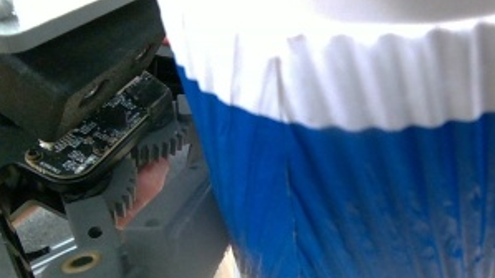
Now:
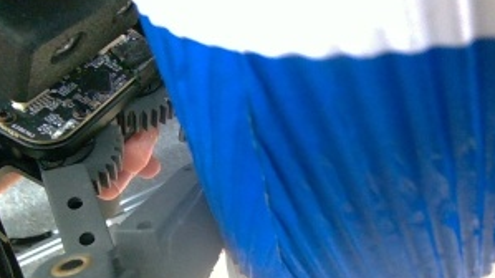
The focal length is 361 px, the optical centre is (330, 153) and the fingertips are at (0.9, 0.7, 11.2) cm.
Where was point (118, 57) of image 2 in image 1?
[132, 96]
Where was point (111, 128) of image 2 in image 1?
[126, 161]
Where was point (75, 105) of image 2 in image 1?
[95, 141]
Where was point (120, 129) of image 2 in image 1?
[134, 162]
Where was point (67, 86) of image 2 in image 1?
[87, 125]
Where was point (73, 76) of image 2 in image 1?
[93, 116]
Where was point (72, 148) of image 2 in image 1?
[91, 181]
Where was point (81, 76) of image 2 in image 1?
[100, 116]
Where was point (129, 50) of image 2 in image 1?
[142, 90]
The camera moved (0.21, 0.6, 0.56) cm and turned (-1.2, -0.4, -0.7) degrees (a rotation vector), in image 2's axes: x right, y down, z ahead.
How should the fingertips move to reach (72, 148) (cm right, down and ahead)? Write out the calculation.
In image 1: (91, 181)
Lens distortion: small
Corrected for the turn = (91, 181) rotated by (1.2, 0.4, 0.7) degrees = (95, 170)
Disparity in x = 95 - 72 = 23 px
Pixels from centre = 95 - 330 = -235 px
Depth = (focal length * move right - pixels from centre * move ahead) / disparity = (361 * 0.21 - (-235) * 0.56) / 23 = (75.81 - (-131.6)) / 23 = 207.41 / 23 = 9.0 cm
Right of the camera = (x - centre x) * depth / focal length = (72 - 330) * 9.0 / 361 = -6.4 cm
Down from the camera = (y - centre y) * depth / focal length = (148 - 153) * 9.0 / 361 = -0.1 cm
Offset = (right, down, depth) - fingertips = (-6.4, -0.1, 9.0) - (0.9, 0.7, 11.2) = (-7.3, -0.8, -2.2) cm
Between the fingers? no
